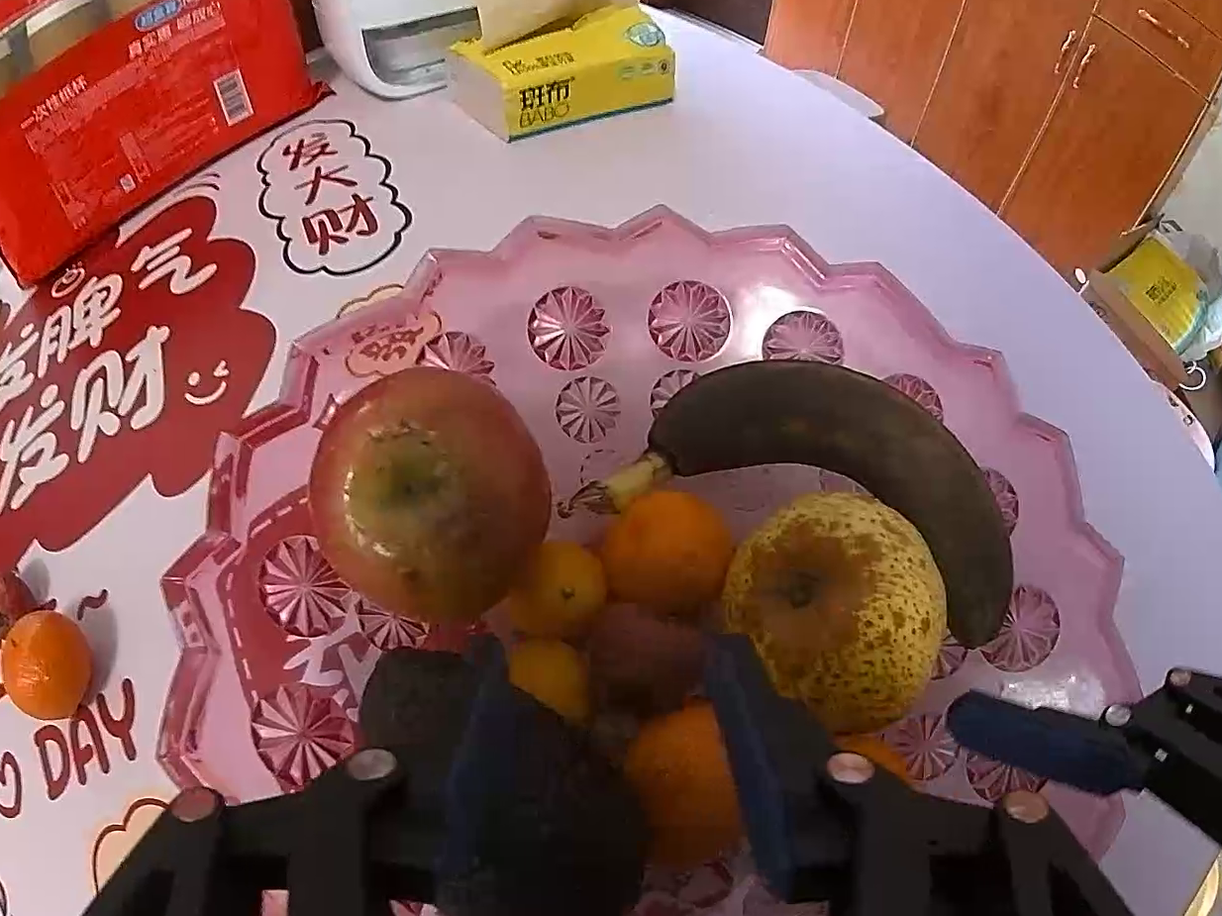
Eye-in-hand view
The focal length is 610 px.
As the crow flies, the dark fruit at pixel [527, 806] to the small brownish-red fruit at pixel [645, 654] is 5.6 cm.
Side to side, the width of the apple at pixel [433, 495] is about 6.1 cm.
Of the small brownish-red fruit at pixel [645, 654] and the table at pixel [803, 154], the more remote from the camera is the table.
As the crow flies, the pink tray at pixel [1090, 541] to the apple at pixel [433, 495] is 19.4 cm.
